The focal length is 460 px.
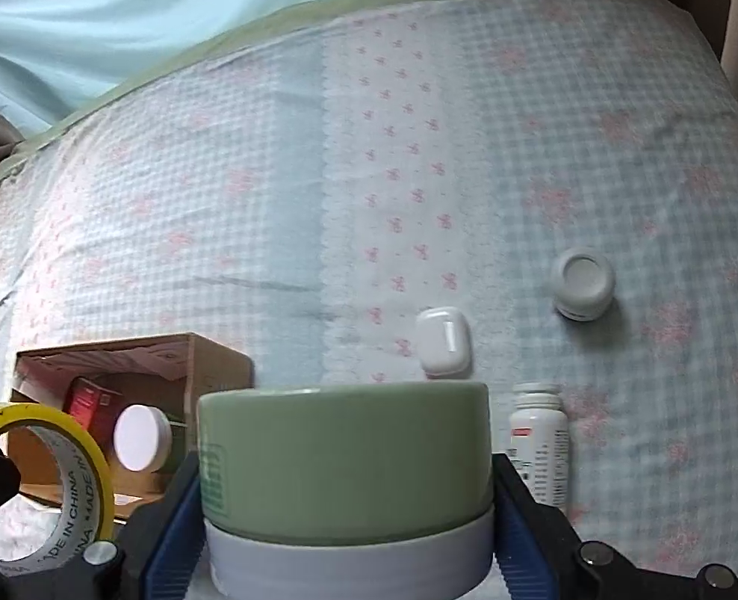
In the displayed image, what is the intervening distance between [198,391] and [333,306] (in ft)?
0.503

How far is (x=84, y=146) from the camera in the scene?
0.704 m

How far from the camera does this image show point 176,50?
91.4 cm

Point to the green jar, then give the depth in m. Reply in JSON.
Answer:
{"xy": [346, 477], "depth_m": 0.073}

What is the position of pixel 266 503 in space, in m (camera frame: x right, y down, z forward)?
(-0.018, 0.036, 0.074)

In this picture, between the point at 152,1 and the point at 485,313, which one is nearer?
the point at 485,313

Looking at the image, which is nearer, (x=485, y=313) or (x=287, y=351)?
(x=485, y=313)

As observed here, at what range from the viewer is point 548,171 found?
417mm

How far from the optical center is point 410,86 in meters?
0.502

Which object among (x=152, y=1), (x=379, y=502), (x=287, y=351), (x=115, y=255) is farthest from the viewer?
(x=152, y=1)

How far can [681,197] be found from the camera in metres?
0.362

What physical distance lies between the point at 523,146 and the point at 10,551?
0.912m

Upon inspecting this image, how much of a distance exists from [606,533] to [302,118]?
55.0cm

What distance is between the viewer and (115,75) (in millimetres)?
953

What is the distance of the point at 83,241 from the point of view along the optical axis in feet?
2.008

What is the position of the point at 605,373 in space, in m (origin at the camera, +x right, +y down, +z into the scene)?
(0.200, 0.057, 0.345)

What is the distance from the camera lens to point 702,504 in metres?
0.276

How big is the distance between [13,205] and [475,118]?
0.925m
